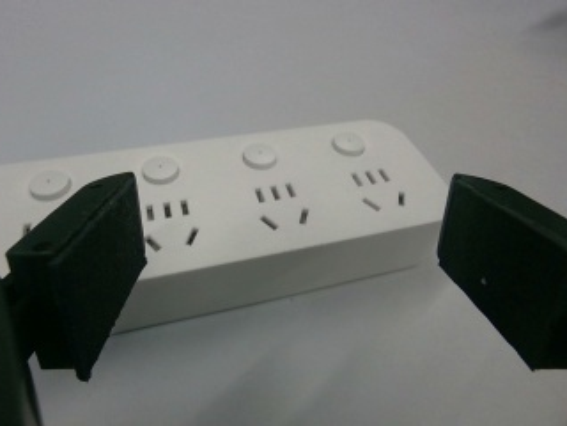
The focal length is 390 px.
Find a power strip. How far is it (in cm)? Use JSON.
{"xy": [287, 212], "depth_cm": 14.5}
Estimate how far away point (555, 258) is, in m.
0.068
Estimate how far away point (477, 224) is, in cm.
8.8
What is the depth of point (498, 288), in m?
0.081
